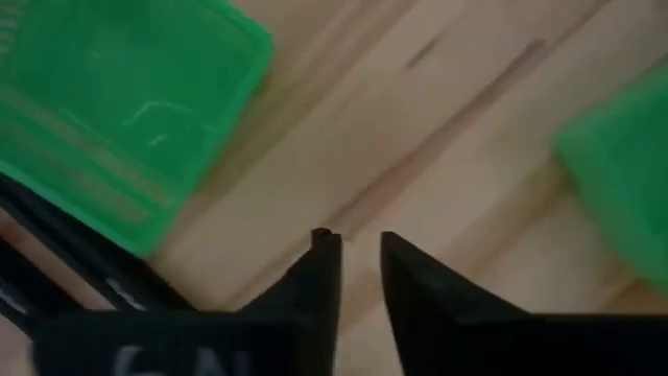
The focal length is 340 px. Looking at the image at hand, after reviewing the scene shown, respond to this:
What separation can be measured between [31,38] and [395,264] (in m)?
0.229

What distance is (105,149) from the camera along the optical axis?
195 mm

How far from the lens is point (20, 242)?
0.200m

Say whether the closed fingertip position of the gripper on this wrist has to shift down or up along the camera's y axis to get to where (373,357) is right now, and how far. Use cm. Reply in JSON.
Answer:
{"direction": "down", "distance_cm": 8.8}

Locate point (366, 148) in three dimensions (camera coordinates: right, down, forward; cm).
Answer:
(1.7, -2.4, 18.9)

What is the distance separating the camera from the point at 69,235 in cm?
19.4

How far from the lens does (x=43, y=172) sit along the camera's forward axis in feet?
0.645

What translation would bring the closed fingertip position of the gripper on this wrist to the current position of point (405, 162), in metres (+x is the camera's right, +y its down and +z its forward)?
(0.029, -0.035, 0.081)

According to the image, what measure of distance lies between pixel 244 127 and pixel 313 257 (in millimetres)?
126

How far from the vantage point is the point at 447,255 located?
0.201 m

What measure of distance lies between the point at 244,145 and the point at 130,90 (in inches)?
2.75

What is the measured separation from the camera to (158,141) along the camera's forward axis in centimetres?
19.2

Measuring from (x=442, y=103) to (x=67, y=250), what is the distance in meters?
0.230

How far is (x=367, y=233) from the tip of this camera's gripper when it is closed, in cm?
9.1

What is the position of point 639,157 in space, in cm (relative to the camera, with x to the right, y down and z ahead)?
(16.6, -1.9, 18.4)

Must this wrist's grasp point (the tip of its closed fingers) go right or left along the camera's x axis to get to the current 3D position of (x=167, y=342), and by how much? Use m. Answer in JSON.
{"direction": "left", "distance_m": 0.027}

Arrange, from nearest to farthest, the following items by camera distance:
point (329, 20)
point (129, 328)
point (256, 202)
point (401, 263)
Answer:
point (129, 328), point (401, 263), point (329, 20), point (256, 202)

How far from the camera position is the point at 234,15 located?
0.573 feet

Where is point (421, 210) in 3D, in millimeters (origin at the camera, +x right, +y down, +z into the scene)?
(49, 11, 196)

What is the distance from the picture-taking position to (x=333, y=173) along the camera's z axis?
0.634 feet

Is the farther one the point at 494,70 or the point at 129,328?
the point at 494,70

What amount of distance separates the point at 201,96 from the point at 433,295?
16.8 cm

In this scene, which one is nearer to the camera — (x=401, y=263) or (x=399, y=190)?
(x=401, y=263)

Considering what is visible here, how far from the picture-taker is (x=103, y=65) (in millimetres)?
185

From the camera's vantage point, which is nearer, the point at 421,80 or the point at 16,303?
the point at 421,80

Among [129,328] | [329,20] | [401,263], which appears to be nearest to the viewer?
[129,328]

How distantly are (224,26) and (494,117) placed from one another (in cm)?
15.2
